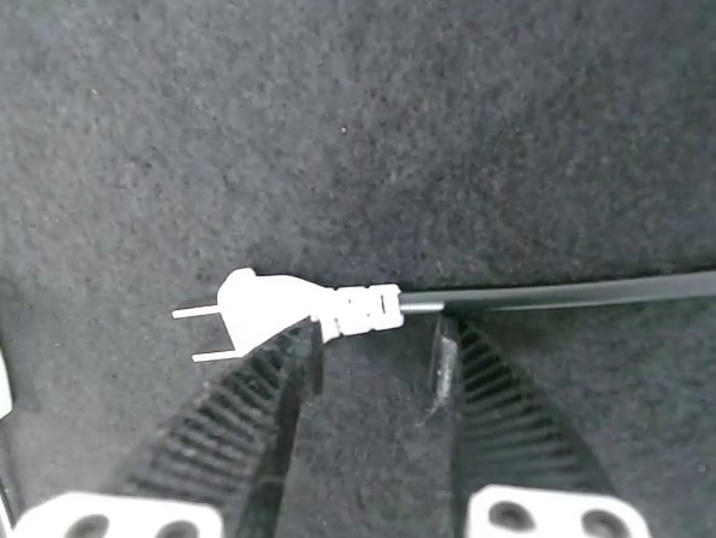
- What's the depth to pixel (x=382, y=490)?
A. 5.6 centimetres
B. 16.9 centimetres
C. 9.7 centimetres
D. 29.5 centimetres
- B. 16.9 centimetres
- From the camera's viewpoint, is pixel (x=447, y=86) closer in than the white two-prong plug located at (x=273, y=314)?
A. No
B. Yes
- B. Yes
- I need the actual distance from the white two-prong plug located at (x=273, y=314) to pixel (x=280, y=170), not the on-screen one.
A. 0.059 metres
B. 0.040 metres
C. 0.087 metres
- B. 0.040 metres
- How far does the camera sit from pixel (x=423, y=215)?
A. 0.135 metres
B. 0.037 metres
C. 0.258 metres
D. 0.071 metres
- A. 0.135 metres
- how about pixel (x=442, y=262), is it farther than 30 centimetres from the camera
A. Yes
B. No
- B. No
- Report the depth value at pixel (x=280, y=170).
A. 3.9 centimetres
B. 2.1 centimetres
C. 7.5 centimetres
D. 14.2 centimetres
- D. 14.2 centimetres
